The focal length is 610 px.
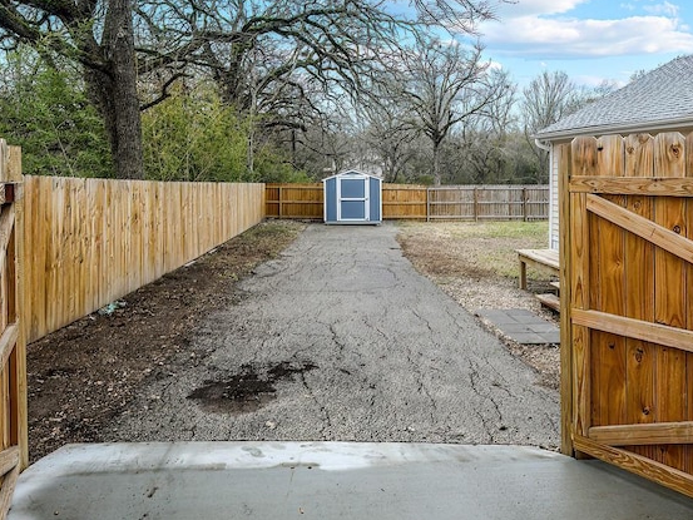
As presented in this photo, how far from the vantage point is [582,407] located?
9.33 ft

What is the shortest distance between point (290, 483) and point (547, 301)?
538 centimetres

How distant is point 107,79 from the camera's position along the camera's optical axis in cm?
962

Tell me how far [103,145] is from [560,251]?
9503 mm

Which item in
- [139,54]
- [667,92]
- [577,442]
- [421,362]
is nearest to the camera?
[577,442]

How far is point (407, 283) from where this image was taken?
30.8ft

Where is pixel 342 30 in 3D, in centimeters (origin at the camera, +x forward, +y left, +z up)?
(1464, 9, 546)

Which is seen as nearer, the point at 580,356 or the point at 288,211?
the point at 580,356

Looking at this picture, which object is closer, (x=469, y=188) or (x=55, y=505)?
(x=55, y=505)

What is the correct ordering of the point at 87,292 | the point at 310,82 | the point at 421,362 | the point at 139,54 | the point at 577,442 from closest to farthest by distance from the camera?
the point at 577,442, the point at 421,362, the point at 87,292, the point at 139,54, the point at 310,82

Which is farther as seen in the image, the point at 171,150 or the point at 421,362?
the point at 171,150

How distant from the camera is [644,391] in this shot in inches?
102

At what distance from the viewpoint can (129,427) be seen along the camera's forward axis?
3595 mm

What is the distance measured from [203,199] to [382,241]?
5890 mm

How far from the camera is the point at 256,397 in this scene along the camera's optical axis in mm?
4218

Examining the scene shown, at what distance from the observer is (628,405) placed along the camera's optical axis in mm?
2664

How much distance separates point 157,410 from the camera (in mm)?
3926

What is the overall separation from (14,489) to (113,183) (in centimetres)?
514

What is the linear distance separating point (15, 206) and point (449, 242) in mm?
14185

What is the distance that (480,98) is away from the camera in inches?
1266

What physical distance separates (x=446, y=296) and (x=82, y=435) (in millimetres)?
5653

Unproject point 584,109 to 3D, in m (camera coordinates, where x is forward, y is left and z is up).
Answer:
(10.93, -4.21, 2.66)

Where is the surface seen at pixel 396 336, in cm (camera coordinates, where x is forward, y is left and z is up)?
(610, -50, -76)
